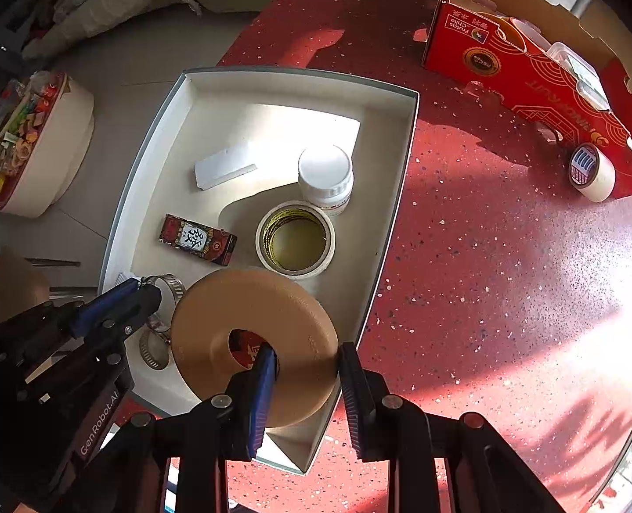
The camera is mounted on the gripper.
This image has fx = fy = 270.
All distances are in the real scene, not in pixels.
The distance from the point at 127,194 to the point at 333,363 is 205 mm.
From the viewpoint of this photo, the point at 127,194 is 182 mm away.
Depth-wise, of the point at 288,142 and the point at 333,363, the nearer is the point at 333,363.
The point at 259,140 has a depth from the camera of 204 mm.
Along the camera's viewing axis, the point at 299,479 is 175 mm out.
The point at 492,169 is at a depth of 186 mm.
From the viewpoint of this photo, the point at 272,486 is 176 mm away.
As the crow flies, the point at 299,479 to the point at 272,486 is 29 mm.
